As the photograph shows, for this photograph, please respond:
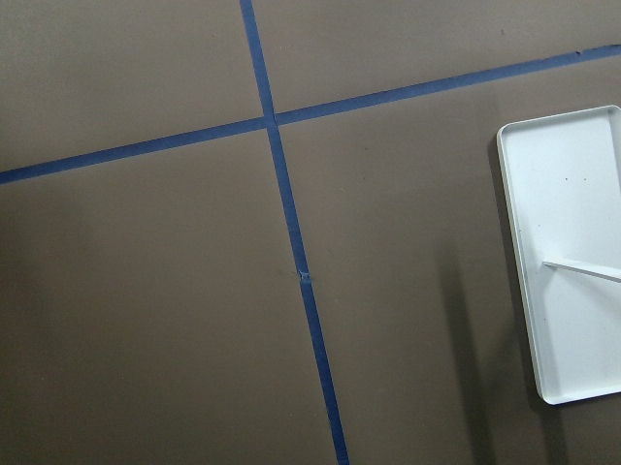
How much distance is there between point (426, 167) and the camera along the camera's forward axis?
383mm

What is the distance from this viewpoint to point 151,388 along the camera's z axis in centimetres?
39.0

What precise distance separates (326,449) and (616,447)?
0.840 ft

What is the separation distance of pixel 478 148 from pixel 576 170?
0.281 feet

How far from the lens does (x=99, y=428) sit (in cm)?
39.1

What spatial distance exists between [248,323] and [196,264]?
0.220 feet

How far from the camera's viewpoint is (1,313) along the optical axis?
38.6 cm

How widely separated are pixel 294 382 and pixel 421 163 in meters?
0.217

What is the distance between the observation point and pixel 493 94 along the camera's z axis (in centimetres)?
38.1

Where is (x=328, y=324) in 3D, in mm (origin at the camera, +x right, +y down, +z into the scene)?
(15, 77, 389)

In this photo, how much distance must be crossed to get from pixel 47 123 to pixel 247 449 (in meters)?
0.327

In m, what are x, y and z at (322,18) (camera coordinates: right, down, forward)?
(0.010, -0.181, 0.377)

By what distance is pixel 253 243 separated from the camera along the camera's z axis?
0.385 meters

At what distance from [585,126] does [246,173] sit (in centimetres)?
29.0

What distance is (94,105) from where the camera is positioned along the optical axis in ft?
1.242

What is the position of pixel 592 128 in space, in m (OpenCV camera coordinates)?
(0.238, -0.091, 0.381)

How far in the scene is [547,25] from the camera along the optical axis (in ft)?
1.241

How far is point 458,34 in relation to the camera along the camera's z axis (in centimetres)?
37.8
